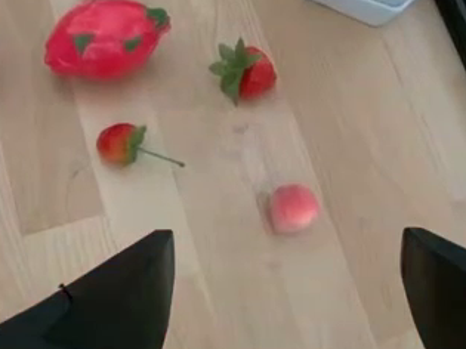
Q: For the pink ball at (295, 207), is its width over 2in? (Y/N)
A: N.
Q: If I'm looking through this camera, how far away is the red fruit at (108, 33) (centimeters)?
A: About 27cm.
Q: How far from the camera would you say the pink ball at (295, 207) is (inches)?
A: About 12in.
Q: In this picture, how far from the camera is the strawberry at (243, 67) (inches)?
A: About 12in.
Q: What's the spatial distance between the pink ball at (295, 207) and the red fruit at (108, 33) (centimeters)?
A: About 15cm.
